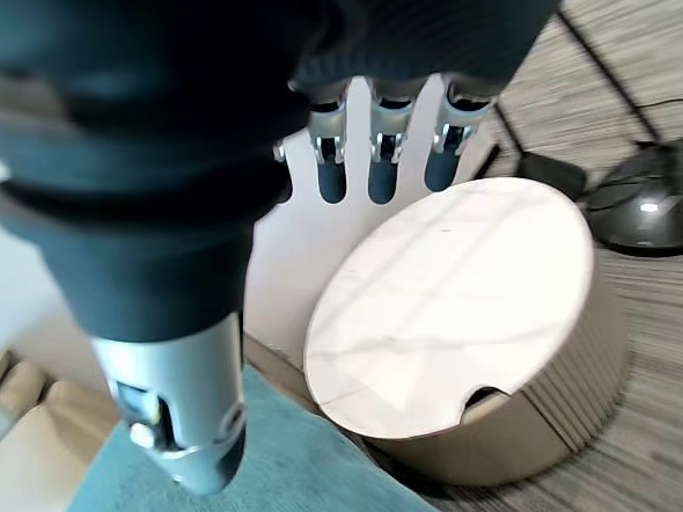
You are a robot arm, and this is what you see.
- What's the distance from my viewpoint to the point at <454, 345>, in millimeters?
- Roughly 537 millimeters.
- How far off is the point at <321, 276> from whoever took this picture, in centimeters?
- Roughly 101.4 centimeters from the viewpoint.
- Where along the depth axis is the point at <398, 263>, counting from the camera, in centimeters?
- I'd estimate 73.7 centimeters.
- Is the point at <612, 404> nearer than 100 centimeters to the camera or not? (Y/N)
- Y
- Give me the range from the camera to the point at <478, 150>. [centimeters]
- Maybe 131.2 centimeters.
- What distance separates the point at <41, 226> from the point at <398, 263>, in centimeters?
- About 70.5 centimeters apart.
